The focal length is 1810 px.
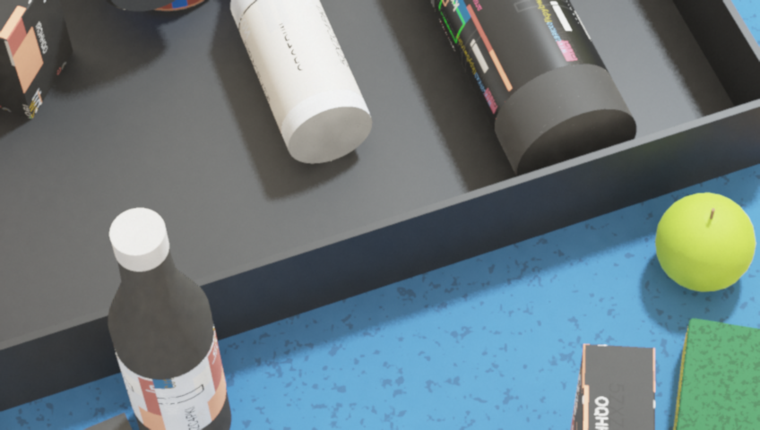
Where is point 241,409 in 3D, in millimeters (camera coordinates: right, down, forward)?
(-90, 127, 1177)

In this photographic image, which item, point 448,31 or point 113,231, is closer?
point 113,231

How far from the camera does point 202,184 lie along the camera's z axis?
1268 mm

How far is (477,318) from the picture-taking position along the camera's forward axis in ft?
3.968

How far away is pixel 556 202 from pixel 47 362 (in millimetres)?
351

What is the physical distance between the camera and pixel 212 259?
1.235 meters

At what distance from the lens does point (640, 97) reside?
1.301 m

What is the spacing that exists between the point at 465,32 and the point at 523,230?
0.145 m

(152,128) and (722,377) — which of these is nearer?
(722,377)

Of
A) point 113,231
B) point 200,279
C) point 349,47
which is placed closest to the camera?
point 113,231

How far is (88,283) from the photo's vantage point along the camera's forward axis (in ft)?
4.026

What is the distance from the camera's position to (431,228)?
3.886 ft

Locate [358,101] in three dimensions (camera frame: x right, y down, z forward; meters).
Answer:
(-0.014, -0.078, 1.242)

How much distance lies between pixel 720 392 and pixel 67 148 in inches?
19.21

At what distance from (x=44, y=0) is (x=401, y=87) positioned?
0.260 m

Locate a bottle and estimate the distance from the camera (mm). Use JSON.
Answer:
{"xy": [164, 333], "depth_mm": 1029}

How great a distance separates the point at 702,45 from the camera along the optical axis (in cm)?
131.8

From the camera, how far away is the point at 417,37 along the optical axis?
4.379ft
